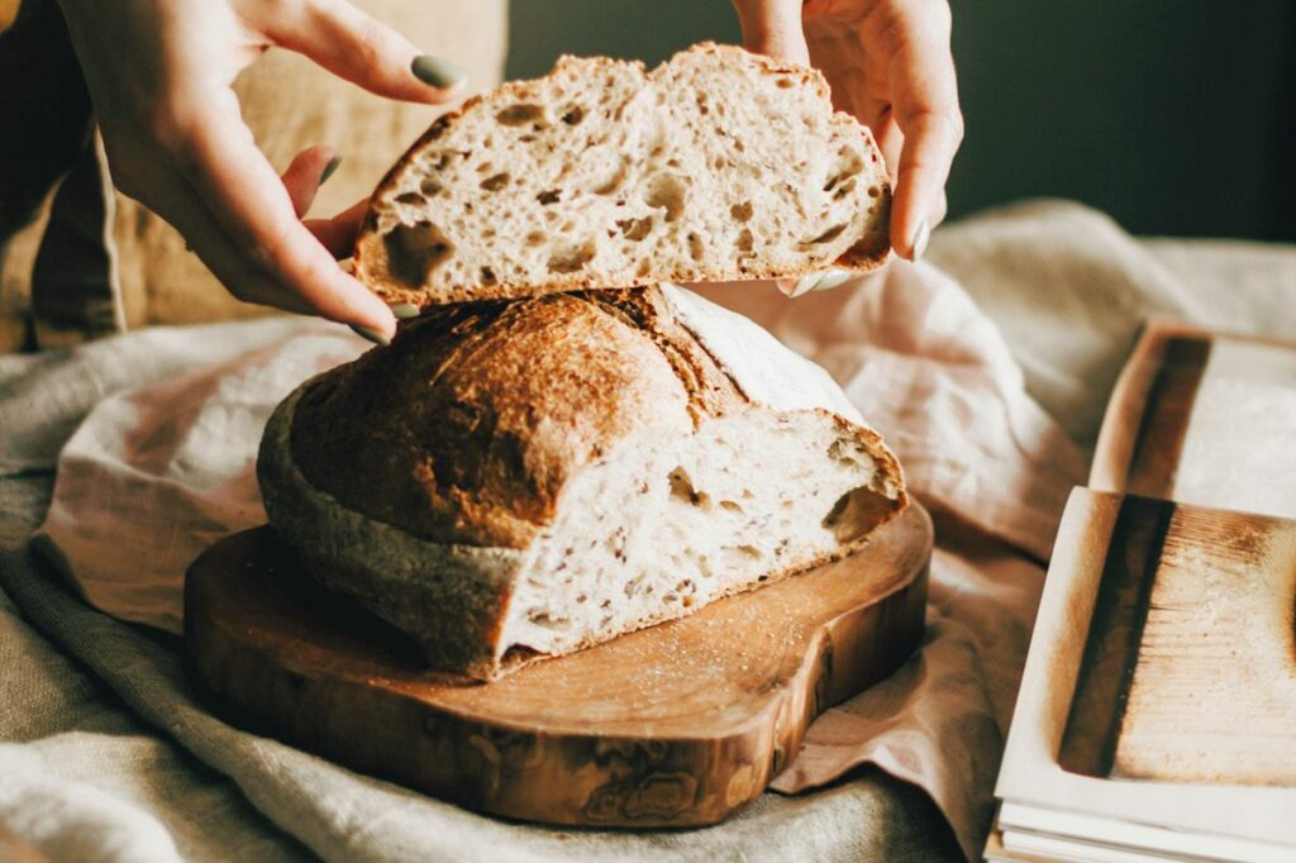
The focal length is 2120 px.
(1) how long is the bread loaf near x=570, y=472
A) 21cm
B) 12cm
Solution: A
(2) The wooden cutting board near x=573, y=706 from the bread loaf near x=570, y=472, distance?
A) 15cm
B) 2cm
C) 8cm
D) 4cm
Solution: C
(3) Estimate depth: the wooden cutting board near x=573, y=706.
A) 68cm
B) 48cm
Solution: A
